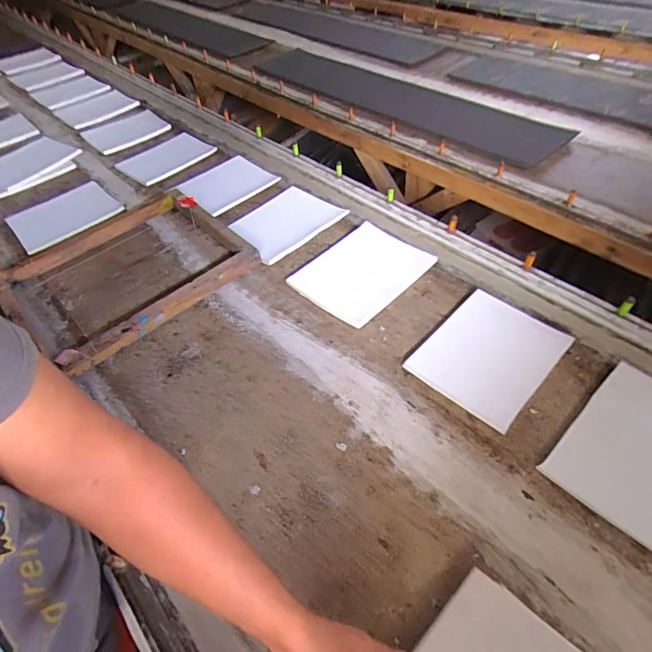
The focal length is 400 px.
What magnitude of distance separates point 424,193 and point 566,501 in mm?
1046

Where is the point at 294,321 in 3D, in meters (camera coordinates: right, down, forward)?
(-0.065, -0.010, 0.835)

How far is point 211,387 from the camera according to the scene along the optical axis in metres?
0.744

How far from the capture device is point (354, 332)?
806 millimetres

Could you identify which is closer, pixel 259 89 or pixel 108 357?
pixel 108 357

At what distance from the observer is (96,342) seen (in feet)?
2.482

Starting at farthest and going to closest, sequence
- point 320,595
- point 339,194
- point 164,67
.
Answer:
point 164,67 → point 339,194 → point 320,595

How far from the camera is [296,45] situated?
1.763 m

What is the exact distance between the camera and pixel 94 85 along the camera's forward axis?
1494 mm

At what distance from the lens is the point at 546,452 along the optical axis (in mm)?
624

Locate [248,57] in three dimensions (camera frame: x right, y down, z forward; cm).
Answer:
(-35.2, -122.6, 182.6)

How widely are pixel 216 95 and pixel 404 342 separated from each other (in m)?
1.667

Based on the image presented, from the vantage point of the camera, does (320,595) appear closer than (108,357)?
Yes

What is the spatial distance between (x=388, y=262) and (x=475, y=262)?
7.54 inches

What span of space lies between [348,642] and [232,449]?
342 mm

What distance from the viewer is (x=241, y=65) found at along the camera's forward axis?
1643 millimetres

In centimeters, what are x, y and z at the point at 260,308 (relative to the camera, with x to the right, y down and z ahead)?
(-14.1, -3.9, 86.9)

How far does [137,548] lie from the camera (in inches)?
14.62

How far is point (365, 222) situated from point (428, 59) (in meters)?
1.115

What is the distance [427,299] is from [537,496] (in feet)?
1.339

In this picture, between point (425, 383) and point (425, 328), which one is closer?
point (425, 383)

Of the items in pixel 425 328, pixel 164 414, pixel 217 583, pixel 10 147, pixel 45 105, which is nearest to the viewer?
pixel 217 583

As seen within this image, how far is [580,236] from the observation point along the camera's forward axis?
1.043 metres
